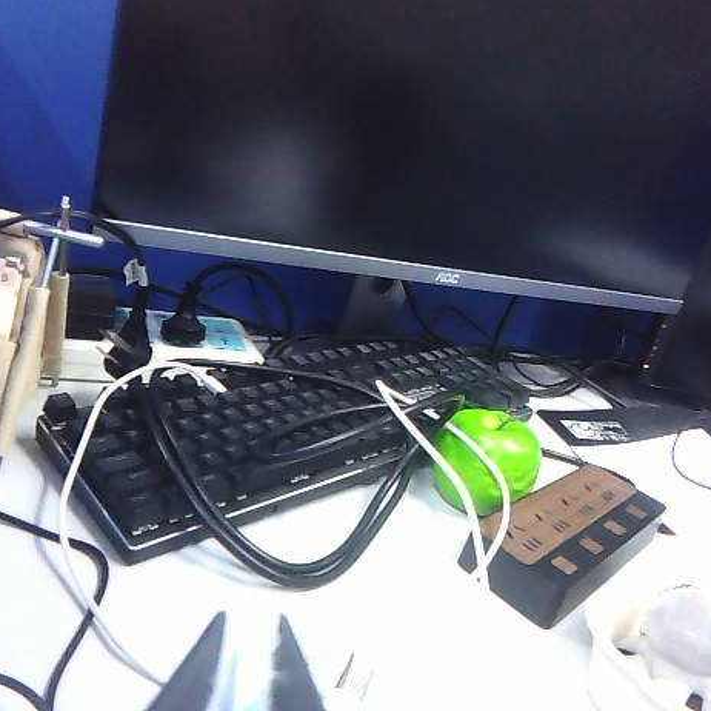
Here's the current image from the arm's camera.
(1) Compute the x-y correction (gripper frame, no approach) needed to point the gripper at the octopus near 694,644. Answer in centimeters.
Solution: right: 20.8 centimeters and down: 24.3 centimeters
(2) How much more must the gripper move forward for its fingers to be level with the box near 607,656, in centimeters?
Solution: approx. 17.5 centimeters
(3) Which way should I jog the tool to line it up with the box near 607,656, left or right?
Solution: right
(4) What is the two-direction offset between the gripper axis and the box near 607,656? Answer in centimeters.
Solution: right: 15.5 centimeters and down: 23.6 centimeters
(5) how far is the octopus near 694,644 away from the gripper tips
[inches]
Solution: approx. 14.6 inches
